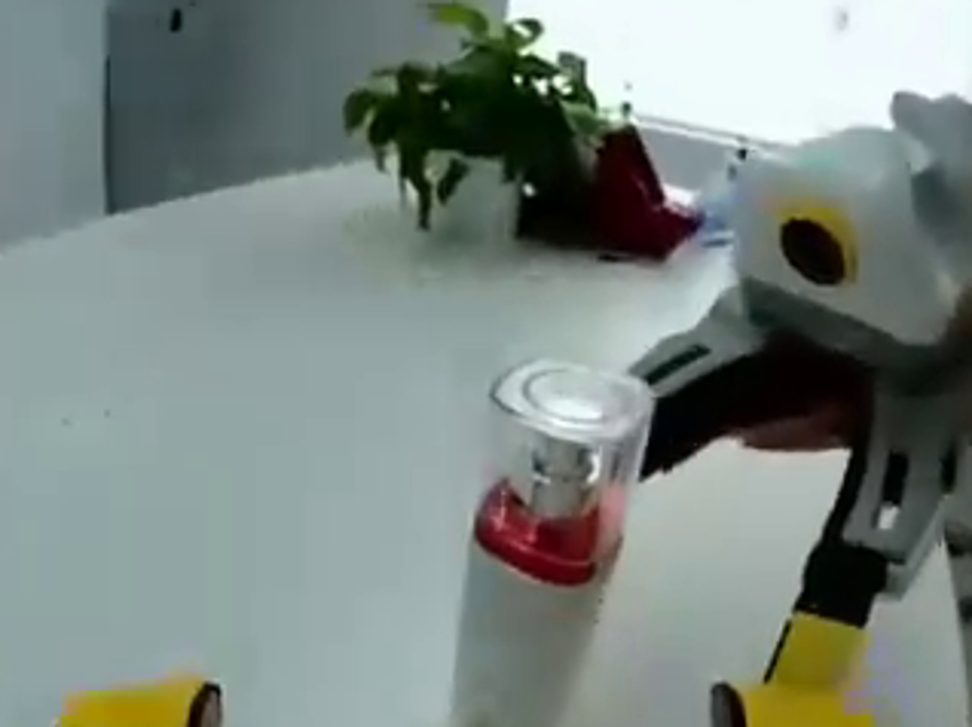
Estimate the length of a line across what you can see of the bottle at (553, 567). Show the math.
Real span ≈ 3.8 cm
Edge pixels: (470, 555), (606, 576)
Apparent span = √((606 - 470)² + (576 - 555)²) = 138 px
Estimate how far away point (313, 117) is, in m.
2.601
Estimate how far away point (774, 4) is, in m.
1.754
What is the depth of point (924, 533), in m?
0.142
